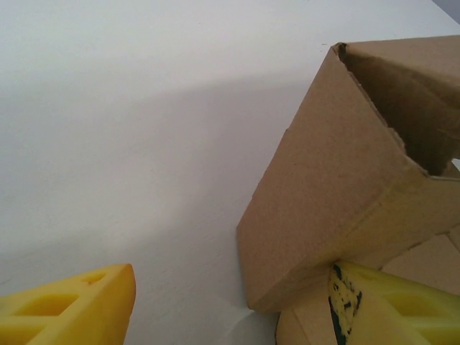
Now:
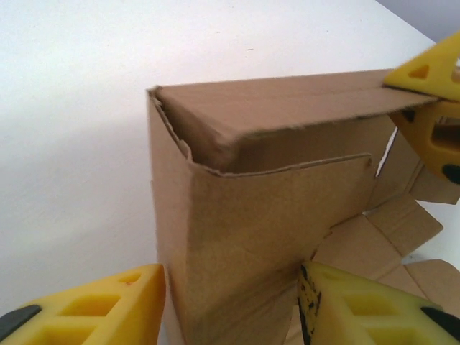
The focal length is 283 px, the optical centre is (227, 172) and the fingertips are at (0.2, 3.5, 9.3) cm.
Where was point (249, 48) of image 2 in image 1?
[323, 42]
